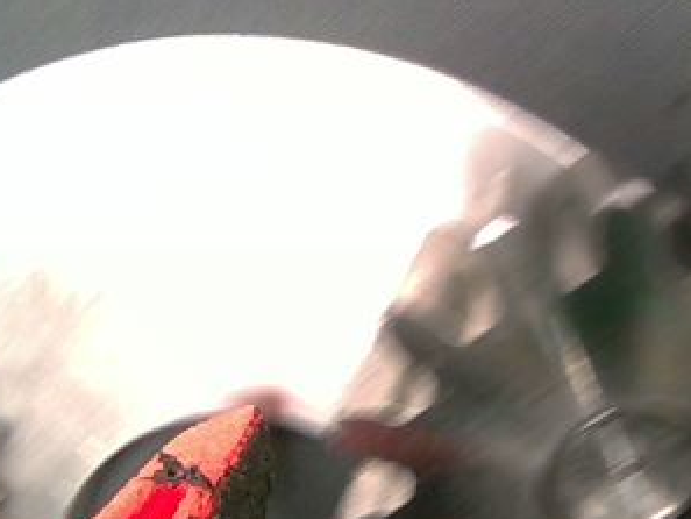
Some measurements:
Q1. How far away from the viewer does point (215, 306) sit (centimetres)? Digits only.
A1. 10.7

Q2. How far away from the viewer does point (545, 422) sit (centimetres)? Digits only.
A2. 7.1

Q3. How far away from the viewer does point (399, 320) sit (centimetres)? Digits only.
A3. 7.4

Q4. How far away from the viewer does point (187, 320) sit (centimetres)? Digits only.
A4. 10.8

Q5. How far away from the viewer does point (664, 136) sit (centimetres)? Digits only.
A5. 9.8

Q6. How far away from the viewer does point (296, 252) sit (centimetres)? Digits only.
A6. 10.3

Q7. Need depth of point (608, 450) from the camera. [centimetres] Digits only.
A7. 7.2

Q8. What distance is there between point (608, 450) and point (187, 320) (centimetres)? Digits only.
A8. 5.4

